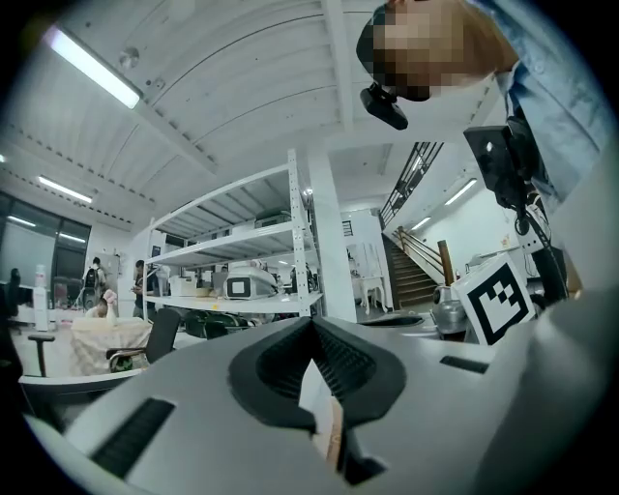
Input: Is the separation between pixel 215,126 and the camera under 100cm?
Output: no
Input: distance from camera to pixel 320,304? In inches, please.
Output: 47.4in
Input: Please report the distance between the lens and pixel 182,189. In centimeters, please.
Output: 202.1cm
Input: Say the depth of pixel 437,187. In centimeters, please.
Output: 280.9cm
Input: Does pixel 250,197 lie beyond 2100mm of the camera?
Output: no
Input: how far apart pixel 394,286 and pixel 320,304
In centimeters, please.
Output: 224.0cm
